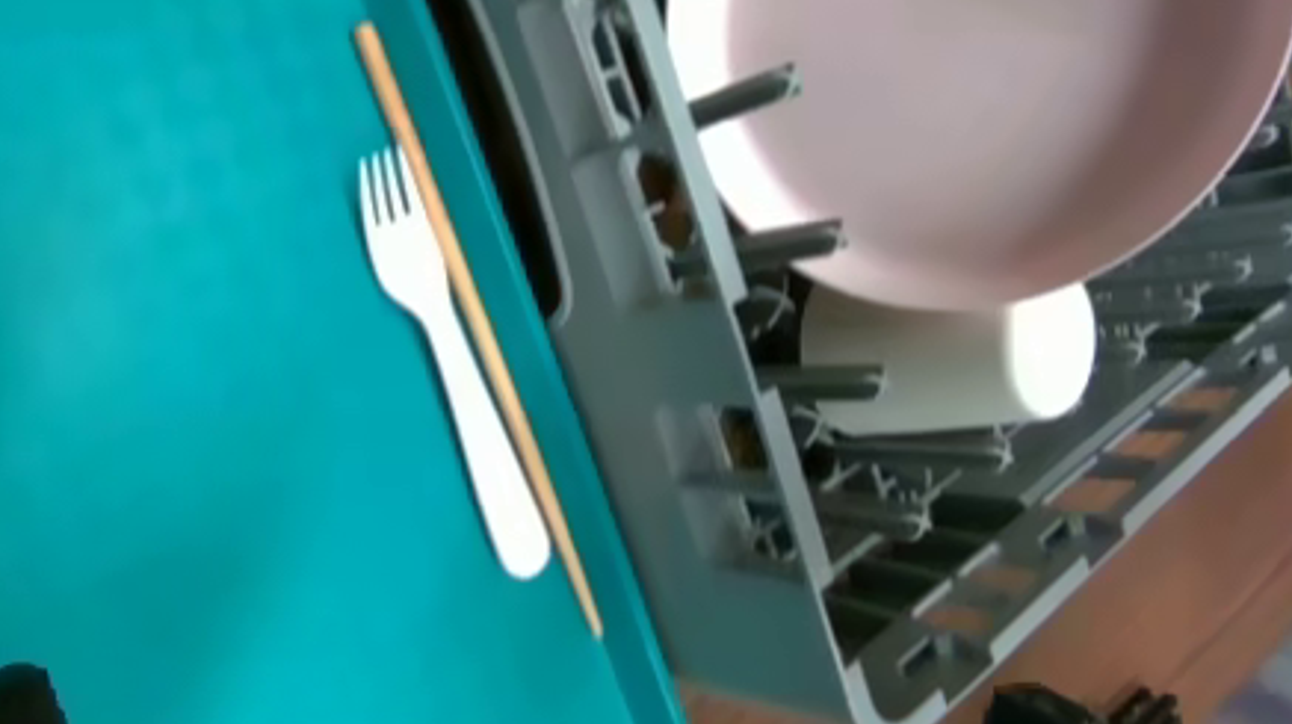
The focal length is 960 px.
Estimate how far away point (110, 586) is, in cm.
28.7
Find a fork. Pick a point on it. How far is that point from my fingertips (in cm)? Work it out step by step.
Where the fingertips would meet: at (512, 719), depth ≈ 9.5 cm
Fork: at (406, 252), depth ≈ 33.0 cm
Ahead = object depth - fingertip depth = 33.0 - 9.5 = 23.5 cm
Right of the fingertips ≈ -3.9 cm
Down from the fingertips ≈ -7.7 cm
Total distance = √(ahead² + right² + down²) = √(23.5² + (-3.9)² + (-7.7)²) = 25.0 cm
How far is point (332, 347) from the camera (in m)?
0.322
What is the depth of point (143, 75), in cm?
29.2
